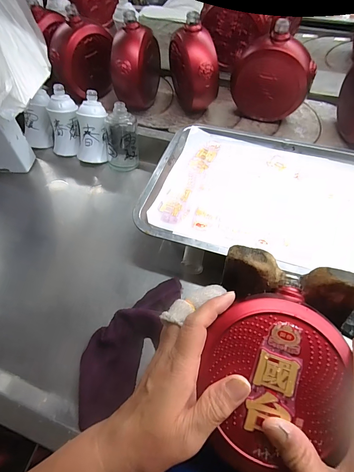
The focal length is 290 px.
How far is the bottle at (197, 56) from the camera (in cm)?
54.3
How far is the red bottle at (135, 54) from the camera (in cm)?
55.5
